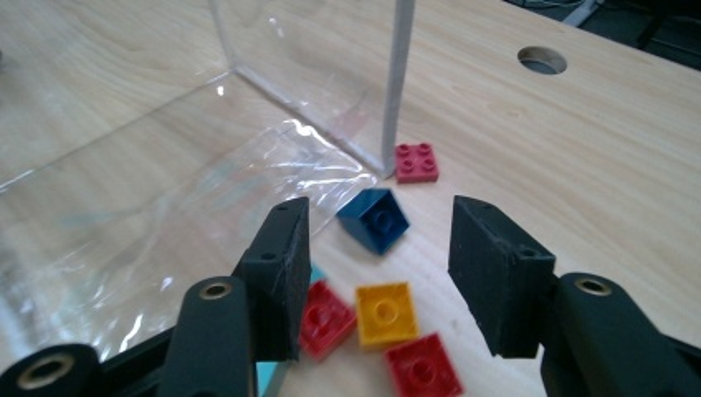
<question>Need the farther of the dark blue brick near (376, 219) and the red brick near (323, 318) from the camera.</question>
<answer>The dark blue brick, it's more distant.</answer>
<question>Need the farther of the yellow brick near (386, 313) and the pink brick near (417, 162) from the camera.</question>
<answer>The pink brick, it's more distant.</answer>
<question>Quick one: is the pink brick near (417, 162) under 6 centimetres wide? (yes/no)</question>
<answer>Yes.</answer>
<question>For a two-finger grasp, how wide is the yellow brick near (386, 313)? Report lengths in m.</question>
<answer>Looks like 0.031 metres.</answer>
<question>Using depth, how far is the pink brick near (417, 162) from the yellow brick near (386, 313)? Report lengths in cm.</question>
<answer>The distance is about 12.4 centimetres.</answer>
